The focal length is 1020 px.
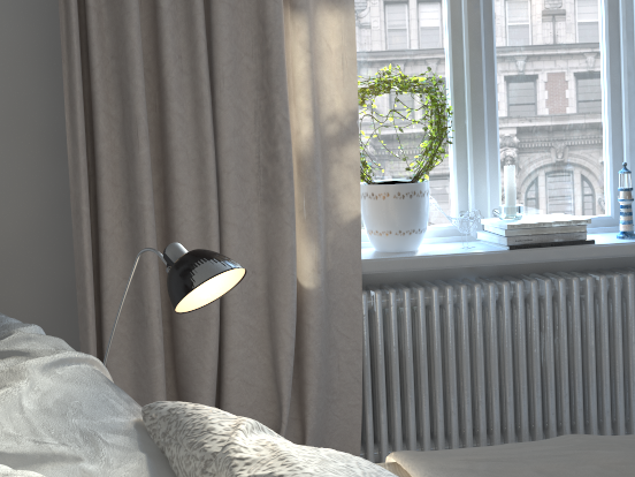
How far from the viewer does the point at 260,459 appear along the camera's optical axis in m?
1.35

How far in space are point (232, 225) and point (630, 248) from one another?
1206 millimetres

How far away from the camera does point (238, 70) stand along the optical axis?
9.25ft

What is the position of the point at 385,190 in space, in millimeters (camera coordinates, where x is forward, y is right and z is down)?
(3070, 203, -144)

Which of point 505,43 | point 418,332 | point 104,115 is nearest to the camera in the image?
point 104,115

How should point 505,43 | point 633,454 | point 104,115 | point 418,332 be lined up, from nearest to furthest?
point 633,454 < point 104,115 < point 418,332 < point 505,43

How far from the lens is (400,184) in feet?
10.0

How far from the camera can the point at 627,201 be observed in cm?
320

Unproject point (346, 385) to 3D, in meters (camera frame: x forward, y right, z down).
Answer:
(3.01, 0.08, 0.43)

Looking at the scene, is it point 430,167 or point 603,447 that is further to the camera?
point 430,167

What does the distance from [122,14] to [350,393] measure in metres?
1.26

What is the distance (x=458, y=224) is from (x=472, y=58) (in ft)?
1.74

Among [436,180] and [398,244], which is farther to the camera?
[436,180]

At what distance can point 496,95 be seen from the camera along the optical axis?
3.31 meters

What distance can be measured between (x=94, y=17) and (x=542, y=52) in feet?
4.82

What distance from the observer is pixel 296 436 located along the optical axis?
9.71 feet

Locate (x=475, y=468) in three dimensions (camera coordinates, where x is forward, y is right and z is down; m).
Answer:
(1.72, 0.26, 0.38)

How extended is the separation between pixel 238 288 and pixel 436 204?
2.69 feet

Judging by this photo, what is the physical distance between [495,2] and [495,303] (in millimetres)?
968

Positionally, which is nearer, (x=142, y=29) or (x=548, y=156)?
(x=142, y=29)

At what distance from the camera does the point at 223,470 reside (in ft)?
4.43

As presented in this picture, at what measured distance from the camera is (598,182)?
11.2 feet

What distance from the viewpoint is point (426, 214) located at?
10.3ft
